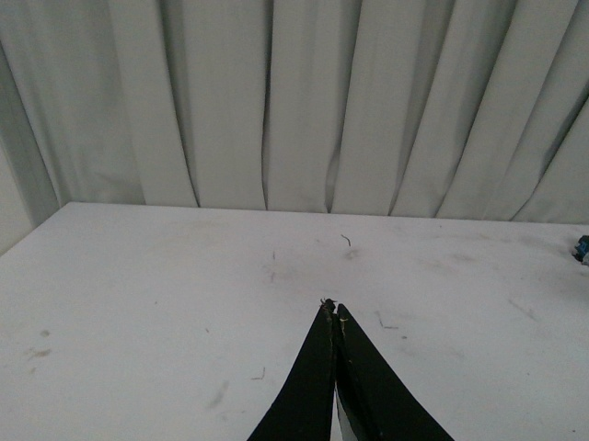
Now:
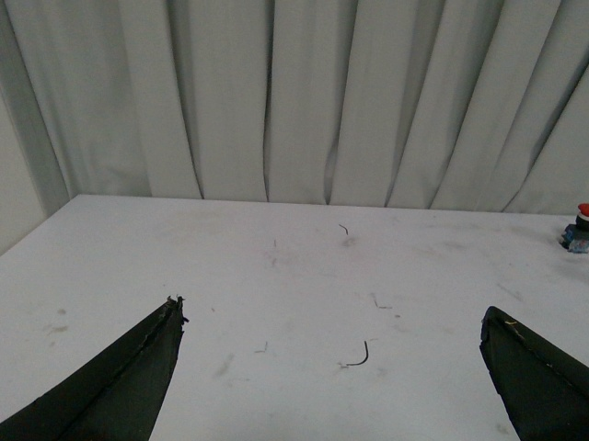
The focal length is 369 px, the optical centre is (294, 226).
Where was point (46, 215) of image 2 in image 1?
[33, 225]
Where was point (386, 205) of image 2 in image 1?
[389, 214]
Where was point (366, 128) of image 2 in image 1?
[370, 134]
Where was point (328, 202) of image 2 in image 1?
[329, 211]
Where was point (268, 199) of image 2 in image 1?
[267, 208]
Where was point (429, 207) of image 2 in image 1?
[434, 216]
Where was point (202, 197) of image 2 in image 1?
[198, 206]
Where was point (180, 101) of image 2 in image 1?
[174, 106]
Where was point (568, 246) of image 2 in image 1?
[582, 259]
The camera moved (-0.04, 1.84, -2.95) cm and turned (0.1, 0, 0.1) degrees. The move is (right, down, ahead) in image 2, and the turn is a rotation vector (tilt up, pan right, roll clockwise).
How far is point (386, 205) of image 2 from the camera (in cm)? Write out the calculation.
In image 1: (389, 214)
Lens distortion: small
Corrected for the turn = (389, 214) rotated by (-0.1, 0, -0.1) degrees = (389, 214)
Disparity in y = 214 - 205 = 9 px, too small to triangulate
Depth ≈ 70.6 cm
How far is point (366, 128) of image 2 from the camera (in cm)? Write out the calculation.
In image 1: (370, 134)
Lens distortion: small
Corrected for the turn = (370, 134) rotated by (-0.1, 0, -0.1) degrees = (370, 135)
Disparity in y = 135 - 128 = 7 px, too small to triangulate
Depth ≈ 59.3 cm
